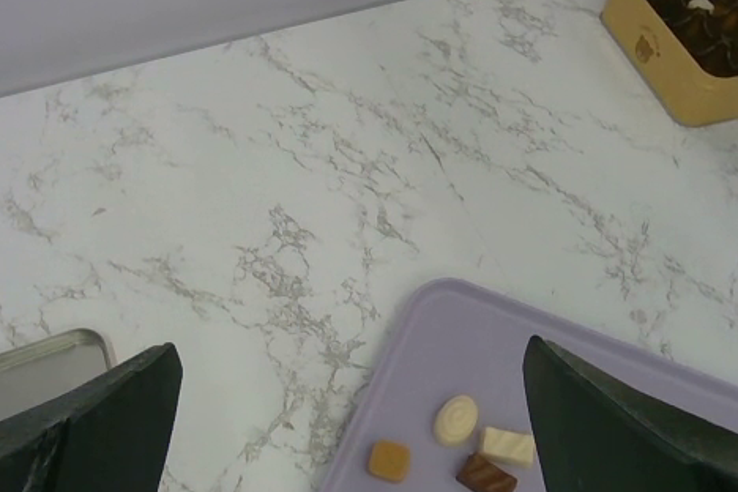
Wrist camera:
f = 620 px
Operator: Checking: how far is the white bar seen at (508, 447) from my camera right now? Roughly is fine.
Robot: The white bar seen at (508, 447) sits about 0.41 m away.
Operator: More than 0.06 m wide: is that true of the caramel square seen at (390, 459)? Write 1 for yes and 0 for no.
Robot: 0
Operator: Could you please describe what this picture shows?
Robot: A gripper's two dark fingers are over a white marble-patterned surface with a purple tray holding a few small sweet-like pieces, part of a metallic-looking tray at the left, and a tan container with dark brown contents at the top right.
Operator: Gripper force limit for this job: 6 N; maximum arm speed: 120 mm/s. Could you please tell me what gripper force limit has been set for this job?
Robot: The gripper force limit is set to 6 N.
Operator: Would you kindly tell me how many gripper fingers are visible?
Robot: There are two gripper fingers visible.
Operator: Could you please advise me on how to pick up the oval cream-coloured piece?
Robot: Please grip it gently by its sides with light force, as it may be soft or easily marked.
